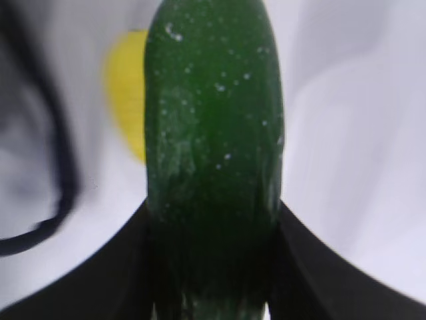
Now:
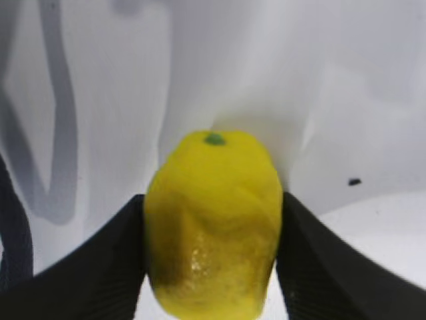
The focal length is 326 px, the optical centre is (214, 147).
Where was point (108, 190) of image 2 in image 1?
[109, 119]
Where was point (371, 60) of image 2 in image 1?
out of view
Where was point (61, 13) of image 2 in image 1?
out of view
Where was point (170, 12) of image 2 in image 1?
out of view
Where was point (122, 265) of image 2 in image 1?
on the gripper
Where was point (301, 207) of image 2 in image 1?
on the gripper
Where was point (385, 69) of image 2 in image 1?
out of view
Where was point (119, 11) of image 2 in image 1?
out of view
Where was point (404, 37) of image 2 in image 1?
out of view
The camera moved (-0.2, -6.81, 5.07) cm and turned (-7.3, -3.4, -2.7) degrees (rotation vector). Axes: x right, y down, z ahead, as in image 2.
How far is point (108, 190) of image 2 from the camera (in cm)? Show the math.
Match in image 1: (109, 119)
Lens distortion: small
Corrected for the turn = (109, 119) rotated by (7.3, 3.4, 2.7) degrees = (131, 73)
Parallax in y = 73 - 190 = -117 px
Pixels from centre = 73 - 147 = -74 px
Depth = (focal length * move down - pixels from centre * move ahead) / parallax = (326 * (-6.81) - (-74) * 5.07) / (-117) = (-2220.06 - (-375.18)) / (-117) = -1844.88 / (-117) = 15.8 cm
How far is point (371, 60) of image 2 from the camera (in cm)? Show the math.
Match in image 1: out of view, so can't triangulate
Depth by eye ~ 10.1 cm
